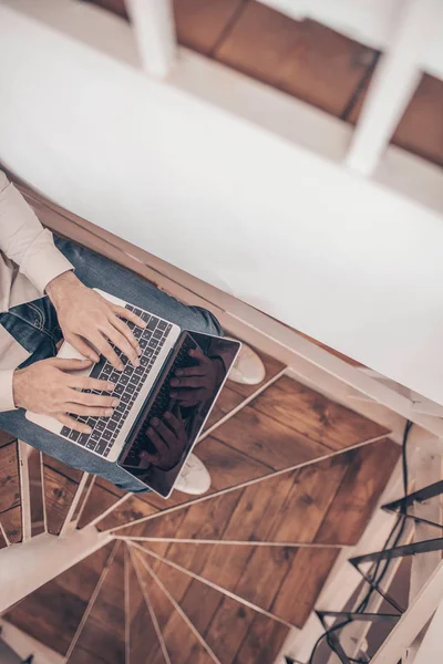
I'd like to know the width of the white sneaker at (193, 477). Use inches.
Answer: 3.8 in
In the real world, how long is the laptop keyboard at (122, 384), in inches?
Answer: 11.2 in
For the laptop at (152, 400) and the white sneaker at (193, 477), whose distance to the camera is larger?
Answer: the white sneaker
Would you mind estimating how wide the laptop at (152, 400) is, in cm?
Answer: 30.2 cm
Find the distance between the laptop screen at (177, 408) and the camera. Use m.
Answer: 1.461 m
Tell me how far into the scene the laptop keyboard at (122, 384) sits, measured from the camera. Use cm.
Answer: 139.6 cm
